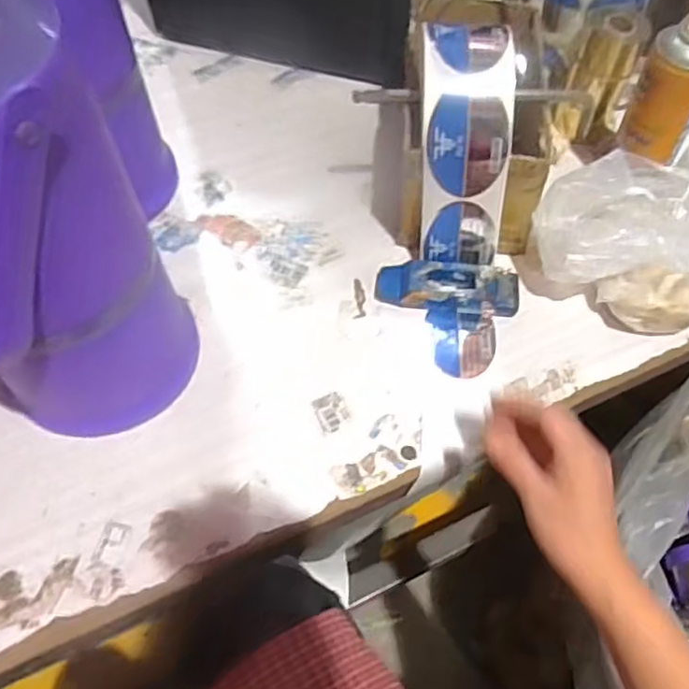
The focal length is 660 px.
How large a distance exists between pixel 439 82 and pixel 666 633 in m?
0.441

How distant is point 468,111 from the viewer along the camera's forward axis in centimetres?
54.8

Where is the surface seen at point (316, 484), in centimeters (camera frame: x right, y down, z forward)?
(-2.2, 11.4, 53.2)

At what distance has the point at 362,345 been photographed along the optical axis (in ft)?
1.994

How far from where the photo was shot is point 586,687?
63.0 cm

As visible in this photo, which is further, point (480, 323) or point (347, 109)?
point (347, 109)

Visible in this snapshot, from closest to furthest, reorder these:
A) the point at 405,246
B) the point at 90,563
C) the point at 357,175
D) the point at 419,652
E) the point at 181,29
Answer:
the point at 90,563, the point at 405,246, the point at 357,175, the point at 181,29, the point at 419,652

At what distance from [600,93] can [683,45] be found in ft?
0.419

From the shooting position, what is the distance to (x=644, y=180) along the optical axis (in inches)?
24.19

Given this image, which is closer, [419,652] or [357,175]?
[357,175]

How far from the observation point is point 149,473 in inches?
21.40

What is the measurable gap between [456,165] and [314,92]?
0.961 ft

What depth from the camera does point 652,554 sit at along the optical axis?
1.889 feet

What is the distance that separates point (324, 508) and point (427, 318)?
204mm

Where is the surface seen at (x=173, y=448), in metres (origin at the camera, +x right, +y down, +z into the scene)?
(-0.141, 0.087, 0.555)

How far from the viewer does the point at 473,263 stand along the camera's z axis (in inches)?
25.07

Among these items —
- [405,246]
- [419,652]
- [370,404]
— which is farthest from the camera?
[419,652]

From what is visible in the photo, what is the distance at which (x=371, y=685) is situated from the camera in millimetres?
446

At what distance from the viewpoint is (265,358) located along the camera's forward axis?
600mm

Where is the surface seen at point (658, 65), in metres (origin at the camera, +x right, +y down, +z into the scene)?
(0.284, -0.251, 0.592)

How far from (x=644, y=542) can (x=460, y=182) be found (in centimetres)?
37.2

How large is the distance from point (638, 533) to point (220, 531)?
38.5cm

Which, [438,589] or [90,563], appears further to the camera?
[438,589]
